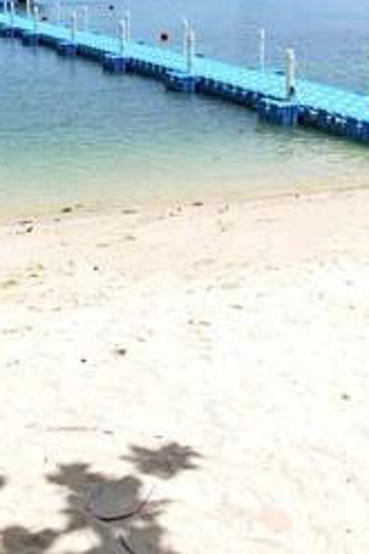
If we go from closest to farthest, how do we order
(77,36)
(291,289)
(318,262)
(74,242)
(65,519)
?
(65,519) < (291,289) < (318,262) < (74,242) < (77,36)

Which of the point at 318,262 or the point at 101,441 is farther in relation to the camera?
the point at 318,262

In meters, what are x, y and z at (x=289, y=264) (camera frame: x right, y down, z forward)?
(1.09, -0.14, 8.62)

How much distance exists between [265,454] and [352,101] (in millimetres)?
15341

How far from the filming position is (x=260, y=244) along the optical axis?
31.8ft

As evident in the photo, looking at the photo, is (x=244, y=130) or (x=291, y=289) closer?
(x=291, y=289)

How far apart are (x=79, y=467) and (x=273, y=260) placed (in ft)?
15.9

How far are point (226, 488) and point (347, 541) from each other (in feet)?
2.29

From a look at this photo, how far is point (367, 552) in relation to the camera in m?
3.78

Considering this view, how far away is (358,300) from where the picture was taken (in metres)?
6.81

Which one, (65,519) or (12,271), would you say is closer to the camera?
(65,519)

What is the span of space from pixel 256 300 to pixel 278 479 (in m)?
2.78

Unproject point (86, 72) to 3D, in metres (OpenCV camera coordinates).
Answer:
(-3.41, -7.13, 28.57)

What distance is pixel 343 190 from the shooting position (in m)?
13.1

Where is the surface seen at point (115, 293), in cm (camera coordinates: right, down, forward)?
(-63, 14, 763)

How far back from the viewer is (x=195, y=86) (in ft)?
76.5

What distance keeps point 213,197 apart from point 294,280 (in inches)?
229

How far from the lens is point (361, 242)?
956cm

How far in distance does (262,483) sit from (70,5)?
69.9 meters

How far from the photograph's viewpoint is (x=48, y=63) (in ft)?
104

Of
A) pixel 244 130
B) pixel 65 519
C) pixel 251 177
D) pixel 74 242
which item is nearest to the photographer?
pixel 65 519

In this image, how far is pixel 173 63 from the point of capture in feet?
86.4

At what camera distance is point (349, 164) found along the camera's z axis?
49.0ft
